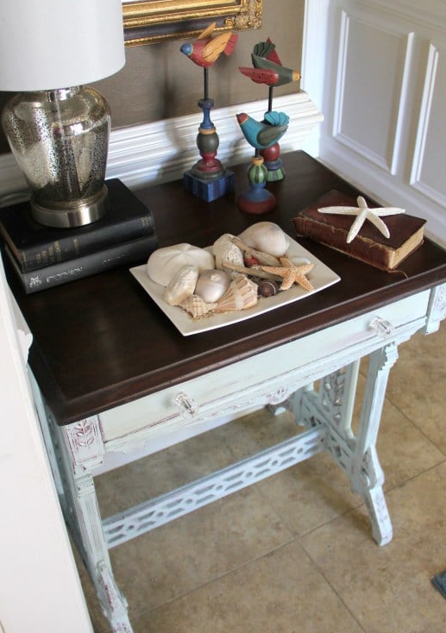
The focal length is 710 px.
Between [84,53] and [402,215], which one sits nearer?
[84,53]

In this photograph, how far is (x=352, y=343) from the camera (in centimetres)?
132

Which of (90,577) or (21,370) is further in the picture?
(90,577)

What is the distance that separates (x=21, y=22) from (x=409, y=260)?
772 millimetres

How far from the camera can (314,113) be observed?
1.72 metres

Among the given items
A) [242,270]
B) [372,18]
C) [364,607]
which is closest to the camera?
[242,270]

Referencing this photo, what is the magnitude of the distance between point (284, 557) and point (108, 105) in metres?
1.11

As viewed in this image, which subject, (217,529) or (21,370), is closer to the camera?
(21,370)

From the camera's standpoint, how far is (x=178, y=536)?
1.76 meters

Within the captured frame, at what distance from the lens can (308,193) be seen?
152 centimetres

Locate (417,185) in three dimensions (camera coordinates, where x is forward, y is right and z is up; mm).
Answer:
(2911, 799, 535)

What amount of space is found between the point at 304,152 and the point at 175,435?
2.74 ft

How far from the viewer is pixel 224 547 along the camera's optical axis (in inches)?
68.3

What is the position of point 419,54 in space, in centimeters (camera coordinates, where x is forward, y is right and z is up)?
(269, 74, 99)

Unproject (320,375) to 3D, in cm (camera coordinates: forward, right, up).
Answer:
(134, 18, -11)

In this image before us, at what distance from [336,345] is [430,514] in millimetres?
745

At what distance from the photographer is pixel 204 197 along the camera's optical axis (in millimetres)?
1498

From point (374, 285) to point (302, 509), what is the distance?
2.55 feet

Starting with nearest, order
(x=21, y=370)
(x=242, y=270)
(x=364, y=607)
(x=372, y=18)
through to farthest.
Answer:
1. (x=21, y=370)
2. (x=242, y=270)
3. (x=364, y=607)
4. (x=372, y=18)

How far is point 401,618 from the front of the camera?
1575mm

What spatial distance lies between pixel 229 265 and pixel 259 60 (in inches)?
17.6

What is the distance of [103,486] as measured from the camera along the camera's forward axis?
1.89 meters

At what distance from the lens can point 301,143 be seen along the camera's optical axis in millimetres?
1778
